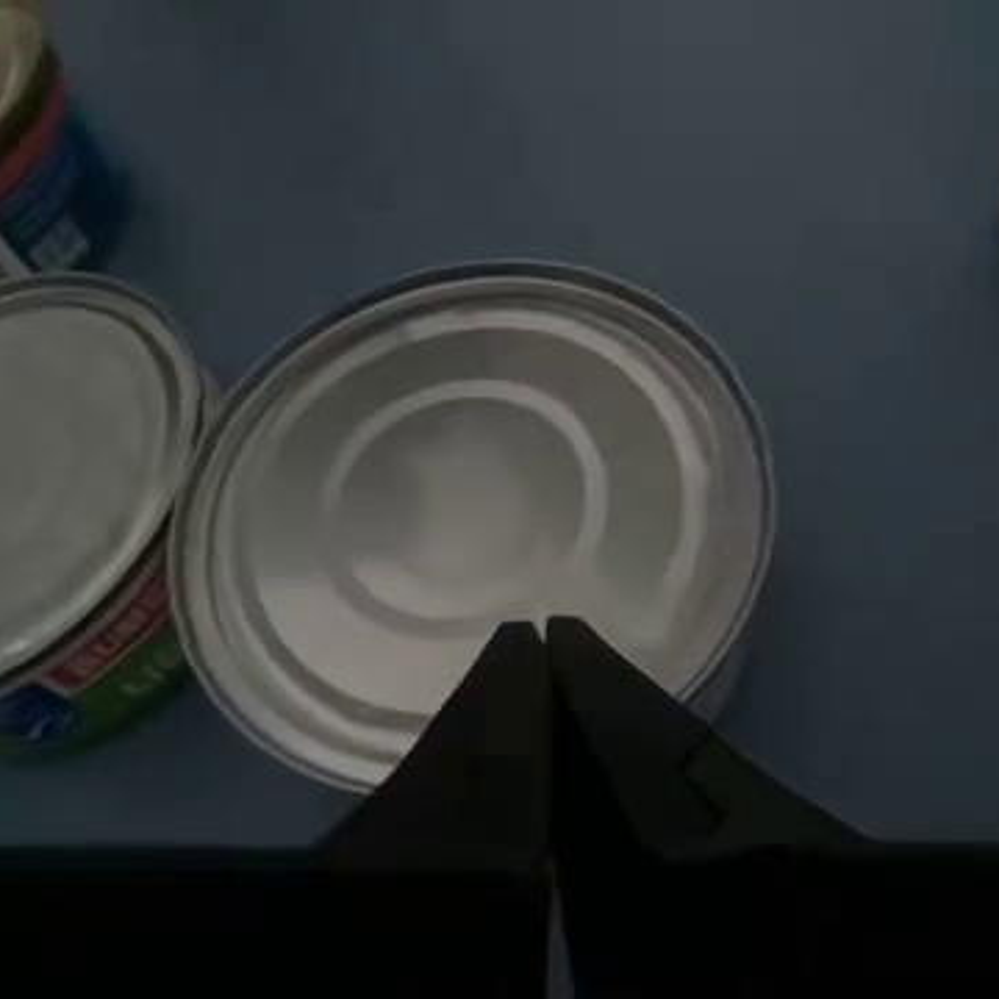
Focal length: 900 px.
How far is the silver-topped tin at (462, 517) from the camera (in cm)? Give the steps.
Real size ≈ 8.8 cm
Opposite edges: (174, 577), (766, 454)
Size in pixels = sqrt((766 - 174)^2 + (577 - 454)^2) = 605 px
Distance = focal length * real size / size in pixels = 900 * 8.8 / 605 = 13.1 cm
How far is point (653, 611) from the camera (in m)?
0.123
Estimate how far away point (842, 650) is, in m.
0.128
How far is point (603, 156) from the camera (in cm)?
18.0
